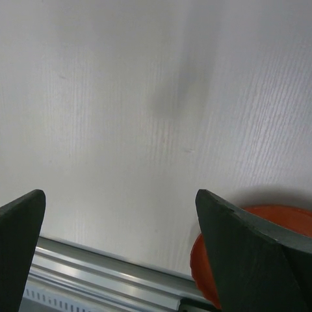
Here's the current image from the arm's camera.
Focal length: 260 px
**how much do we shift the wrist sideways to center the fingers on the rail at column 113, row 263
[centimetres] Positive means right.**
-1.5

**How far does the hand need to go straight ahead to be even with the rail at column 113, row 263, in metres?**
0.040

